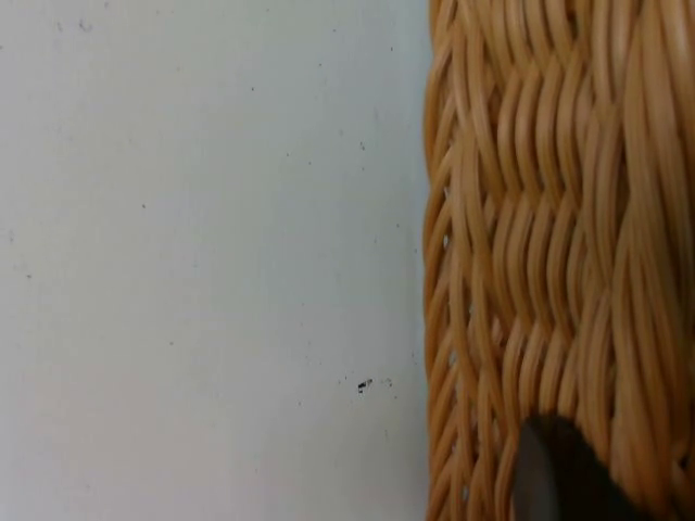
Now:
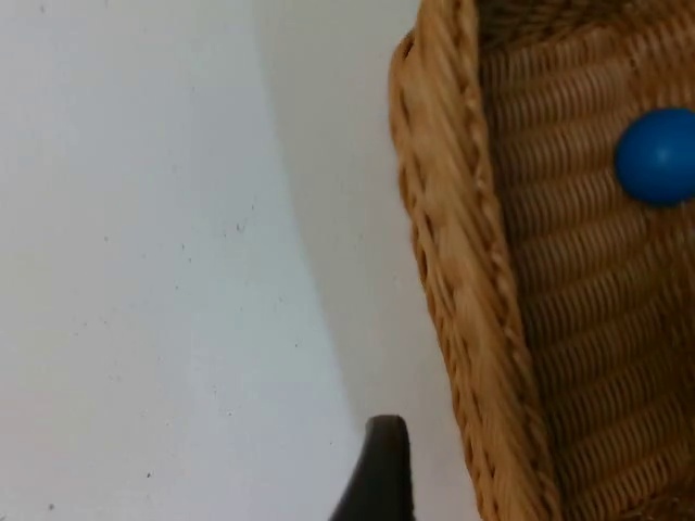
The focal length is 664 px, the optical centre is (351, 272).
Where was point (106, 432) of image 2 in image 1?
out of view
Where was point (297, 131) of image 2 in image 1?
out of view
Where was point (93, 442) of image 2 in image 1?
out of view
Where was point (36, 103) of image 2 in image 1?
out of view
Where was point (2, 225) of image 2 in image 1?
out of view
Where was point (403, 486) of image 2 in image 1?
on the gripper
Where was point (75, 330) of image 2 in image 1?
out of view
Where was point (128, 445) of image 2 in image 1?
out of view
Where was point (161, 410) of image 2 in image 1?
out of view
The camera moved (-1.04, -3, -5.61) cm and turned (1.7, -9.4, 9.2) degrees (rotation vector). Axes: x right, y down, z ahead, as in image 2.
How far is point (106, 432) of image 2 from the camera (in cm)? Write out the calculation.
Match in image 1: out of view, so can't triangulate
Depth ≈ 22.8 cm
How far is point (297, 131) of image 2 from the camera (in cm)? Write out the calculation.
Match in image 1: out of view, so can't triangulate
Depth ≈ 26.5 cm
